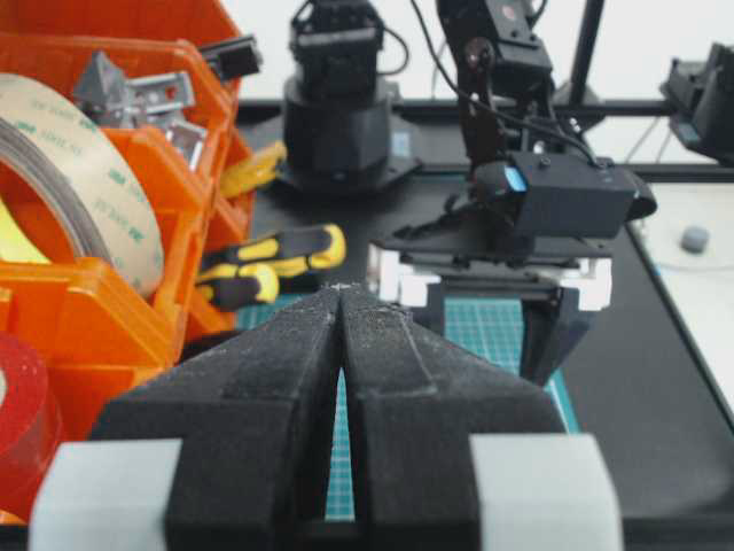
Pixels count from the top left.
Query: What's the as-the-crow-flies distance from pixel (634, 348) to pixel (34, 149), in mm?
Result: Best guess: 544 mm.
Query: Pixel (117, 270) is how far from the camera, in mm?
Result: 277 mm from the camera.
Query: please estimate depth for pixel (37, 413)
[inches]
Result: Looks like 8.2 in.
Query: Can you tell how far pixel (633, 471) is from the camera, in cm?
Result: 54.4 cm from the camera.
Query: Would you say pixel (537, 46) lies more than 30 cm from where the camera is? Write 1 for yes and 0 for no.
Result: 1
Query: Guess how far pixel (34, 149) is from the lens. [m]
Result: Looks like 0.260 m.
